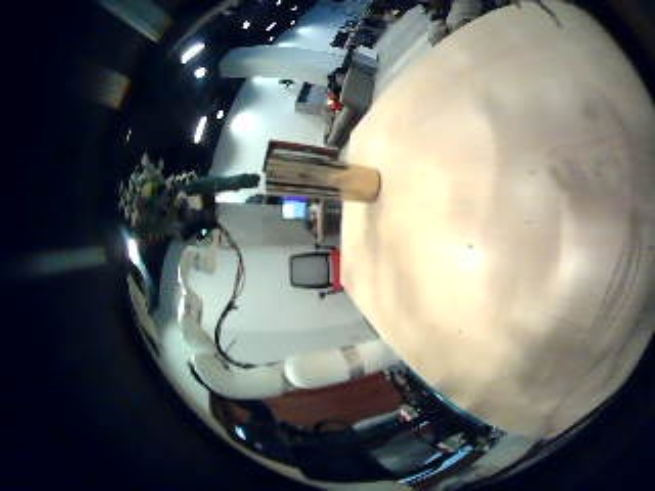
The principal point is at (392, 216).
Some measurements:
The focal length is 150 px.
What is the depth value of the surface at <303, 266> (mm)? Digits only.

1687

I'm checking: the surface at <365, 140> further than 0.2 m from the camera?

yes

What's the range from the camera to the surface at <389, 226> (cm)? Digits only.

35.6

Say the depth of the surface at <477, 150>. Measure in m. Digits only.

0.183

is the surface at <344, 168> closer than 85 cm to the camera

yes

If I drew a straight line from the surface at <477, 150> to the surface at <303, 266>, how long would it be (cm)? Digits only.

207.0

